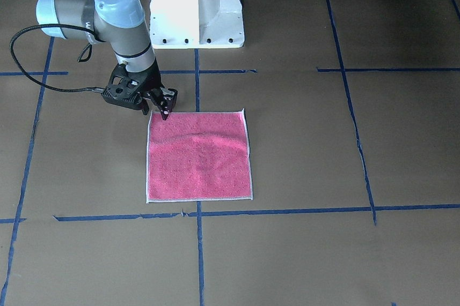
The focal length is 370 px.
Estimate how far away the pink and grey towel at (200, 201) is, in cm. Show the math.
Physical size ≈ 24.2 cm
Edges: (147, 203), (253, 199)
Size in the image = √((253 − 147)² + (203 − 199)²) = 106 px
Depth = focal length × physical size / size in the image = 370 × 24.2 / 106 = 84.5 cm
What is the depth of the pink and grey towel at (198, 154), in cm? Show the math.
Physical size ≈ 24.5 cm
Edges: (147, 156), (249, 153)
Size in the image = √((249 − 147)² + (156 − 153)²) = 102 px
Depth = focal length × physical size / size in the image = 370 × 24.5 / 102 = 88.9 cm
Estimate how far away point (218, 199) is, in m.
0.85
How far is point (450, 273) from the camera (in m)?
0.81
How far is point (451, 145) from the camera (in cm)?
93.5
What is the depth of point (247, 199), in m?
0.85
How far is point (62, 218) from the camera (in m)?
0.81
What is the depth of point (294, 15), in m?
1.10
